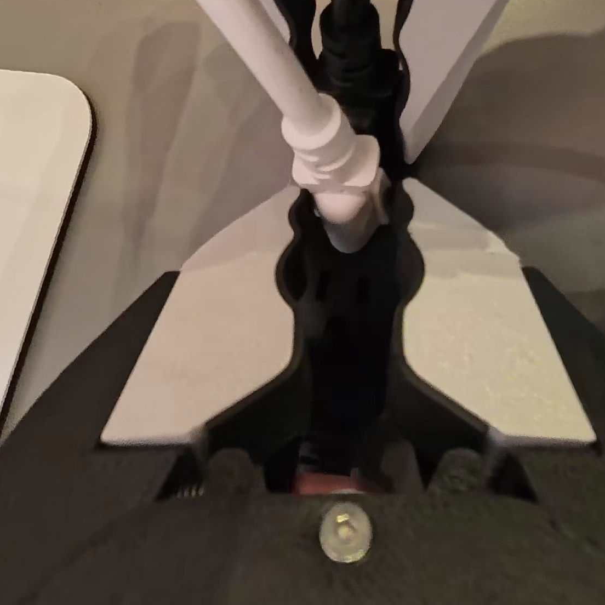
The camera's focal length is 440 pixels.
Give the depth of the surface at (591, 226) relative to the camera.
About 14.4 cm.
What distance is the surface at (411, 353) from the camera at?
Estimated at 7.5 cm.
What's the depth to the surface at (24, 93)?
Around 20.4 cm.
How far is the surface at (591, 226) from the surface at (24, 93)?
That's roughly 24.7 cm.
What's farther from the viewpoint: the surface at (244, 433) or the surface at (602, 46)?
That would be the surface at (602, 46).
